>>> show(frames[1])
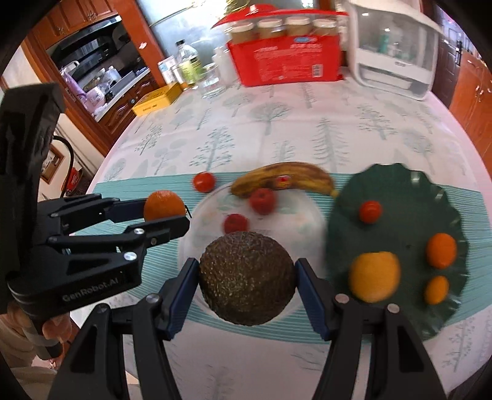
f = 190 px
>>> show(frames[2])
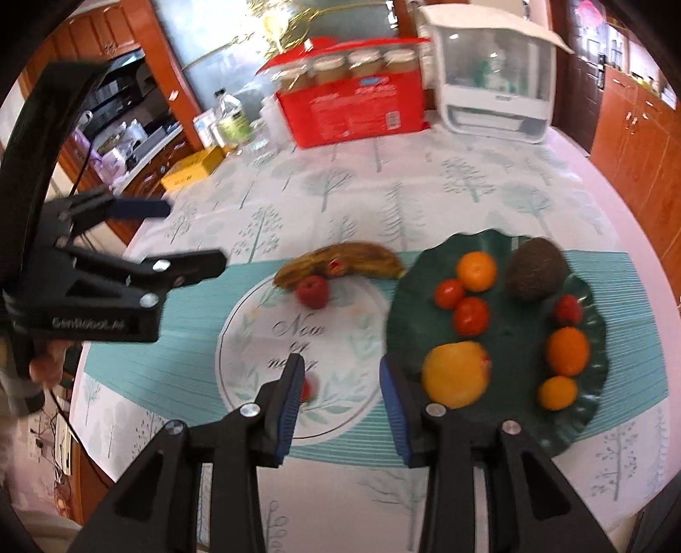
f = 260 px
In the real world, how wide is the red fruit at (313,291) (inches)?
Somewhere near 1.4 in.
